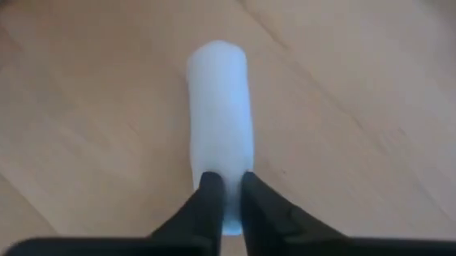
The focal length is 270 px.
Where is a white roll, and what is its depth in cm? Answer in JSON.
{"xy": [221, 136], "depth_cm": 11.4}
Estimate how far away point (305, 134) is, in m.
0.126
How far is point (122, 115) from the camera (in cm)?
12.3
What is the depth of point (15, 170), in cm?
11.9
